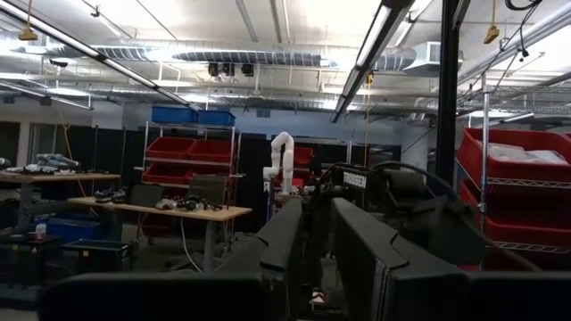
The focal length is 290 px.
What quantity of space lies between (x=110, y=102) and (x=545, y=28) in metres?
5.971

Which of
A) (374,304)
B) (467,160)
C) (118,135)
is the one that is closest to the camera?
(374,304)

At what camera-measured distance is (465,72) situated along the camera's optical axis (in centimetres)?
358.9

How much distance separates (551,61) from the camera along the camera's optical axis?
136.83 inches

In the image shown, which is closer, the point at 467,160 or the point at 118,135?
the point at 467,160

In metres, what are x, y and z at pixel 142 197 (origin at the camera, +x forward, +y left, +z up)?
(2.846, 1.437, -0.342)

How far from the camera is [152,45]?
3.607 meters

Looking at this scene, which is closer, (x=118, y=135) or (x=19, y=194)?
(x=19, y=194)

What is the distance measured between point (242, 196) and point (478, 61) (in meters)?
3.396

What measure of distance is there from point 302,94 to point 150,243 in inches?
124.09

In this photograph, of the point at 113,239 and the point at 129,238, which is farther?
the point at 129,238

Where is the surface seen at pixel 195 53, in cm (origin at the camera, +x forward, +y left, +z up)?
(366.4, 116.6, 139.1)

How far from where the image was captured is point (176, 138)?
352.0cm

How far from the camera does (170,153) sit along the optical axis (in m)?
3.465

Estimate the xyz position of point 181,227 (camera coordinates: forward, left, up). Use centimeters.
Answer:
(294.6, 108.3, -66.4)

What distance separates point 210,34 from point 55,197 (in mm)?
2655

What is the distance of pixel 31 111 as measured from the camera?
15.300 feet

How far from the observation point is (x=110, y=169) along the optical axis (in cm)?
427.6

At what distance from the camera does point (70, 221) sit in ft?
8.886

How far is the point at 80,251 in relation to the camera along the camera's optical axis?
2.152 m

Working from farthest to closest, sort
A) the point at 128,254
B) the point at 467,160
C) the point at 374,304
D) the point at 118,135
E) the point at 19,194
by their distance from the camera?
the point at 118,135, the point at 19,194, the point at 128,254, the point at 467,160, the point at 374,304

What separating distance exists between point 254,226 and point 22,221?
7.563ft

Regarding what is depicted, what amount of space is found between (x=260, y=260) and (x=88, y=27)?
4703 mm
